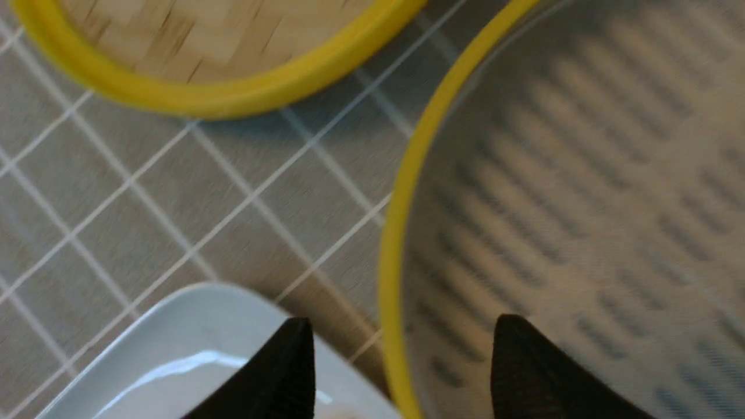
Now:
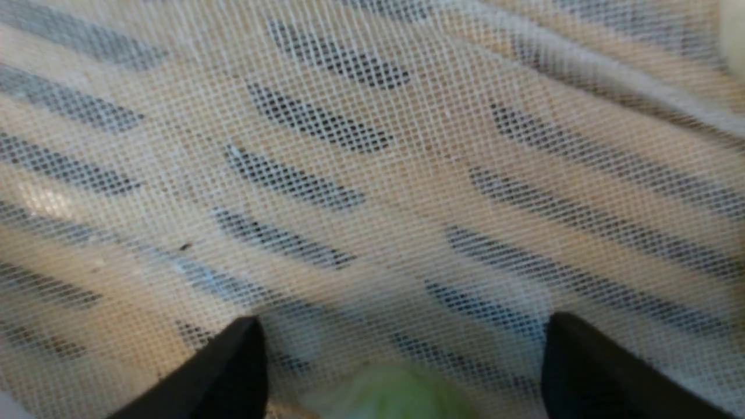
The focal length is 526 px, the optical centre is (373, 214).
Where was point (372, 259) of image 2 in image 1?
[651, 330]
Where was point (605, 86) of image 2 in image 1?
out of view
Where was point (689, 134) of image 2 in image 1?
out of view
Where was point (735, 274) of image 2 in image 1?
out of view
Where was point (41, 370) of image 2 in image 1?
[474, 329]
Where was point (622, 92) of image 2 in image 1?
out of view
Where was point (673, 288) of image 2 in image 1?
out of view
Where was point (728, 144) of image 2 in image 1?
out of view
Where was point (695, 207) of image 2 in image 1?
out of view
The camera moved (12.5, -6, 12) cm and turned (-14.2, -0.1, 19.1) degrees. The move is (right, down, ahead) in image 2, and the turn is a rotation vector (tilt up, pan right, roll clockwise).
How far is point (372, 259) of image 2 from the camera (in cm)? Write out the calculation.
Same point in image 1: (651, 330)
Lens distortion: small
Corrected for the turn = (651, 330) rotated by (14.2, 0.1, -19.1) degrees = (653, 103)
Parallax in x = 653 - 372 = 281 px
Pixels from centre = 653 - 373 = 280 px
Depth = (focal length * move right - pixels from centre * move ahead) / parallax = (526 * 12.5 - 280 * 12) / 281 = (6575 - 3360) / 281 = 3215 / 281 = 11.4 cm
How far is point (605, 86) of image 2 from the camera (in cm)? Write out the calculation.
Same point in image 1: out of view, so can't triangulate
Estimated depth ≈ 11.2 cm
